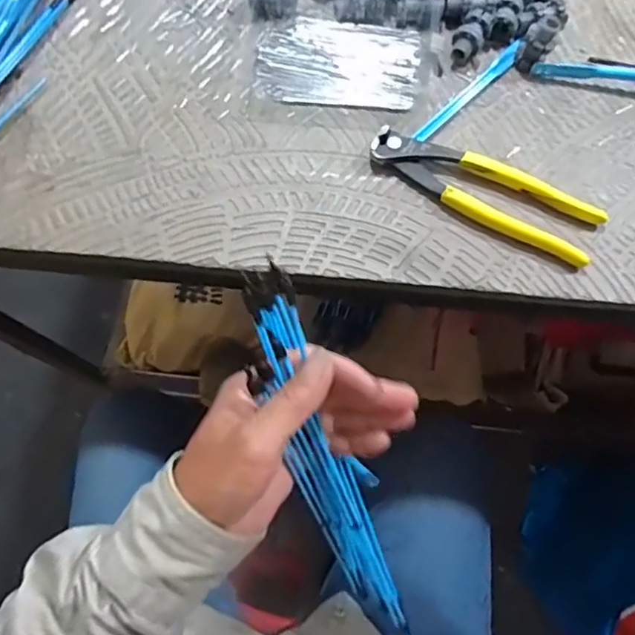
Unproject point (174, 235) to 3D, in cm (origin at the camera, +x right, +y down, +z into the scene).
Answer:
(-10.0, -5.7, 38.6)

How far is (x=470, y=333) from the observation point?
0.95 m

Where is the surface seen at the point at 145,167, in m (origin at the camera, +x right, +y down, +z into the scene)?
(-0.126, -0.110, 0.405)

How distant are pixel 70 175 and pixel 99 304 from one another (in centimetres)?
85.6

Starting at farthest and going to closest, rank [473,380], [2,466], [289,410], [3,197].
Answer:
[2,466], [473,380], [3,197], [289,410]

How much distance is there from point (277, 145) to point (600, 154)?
237 mm

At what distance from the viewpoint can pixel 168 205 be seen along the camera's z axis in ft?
1.29

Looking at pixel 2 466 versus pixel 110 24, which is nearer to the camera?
pixel 110 24

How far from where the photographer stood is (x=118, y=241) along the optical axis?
0.38 meters

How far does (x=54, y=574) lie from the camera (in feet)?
0.94

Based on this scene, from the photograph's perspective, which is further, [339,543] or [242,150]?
[242,150]

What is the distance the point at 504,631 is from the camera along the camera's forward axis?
0.99 meters

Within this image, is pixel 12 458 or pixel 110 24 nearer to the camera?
pixel 110 24

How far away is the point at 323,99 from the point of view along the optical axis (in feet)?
1.38

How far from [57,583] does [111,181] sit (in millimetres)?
263

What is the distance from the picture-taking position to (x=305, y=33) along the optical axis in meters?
0.44

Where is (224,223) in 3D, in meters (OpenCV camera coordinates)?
(-0.065, -0.066, 0.388)

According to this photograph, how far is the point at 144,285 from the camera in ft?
3.26

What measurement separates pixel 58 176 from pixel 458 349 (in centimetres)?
70.6

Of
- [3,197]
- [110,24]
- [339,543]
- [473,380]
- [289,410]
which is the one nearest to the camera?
[289,410]

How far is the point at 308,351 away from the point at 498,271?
16.1 cm

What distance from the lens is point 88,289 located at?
1.18 metres

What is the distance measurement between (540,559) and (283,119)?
920 mm
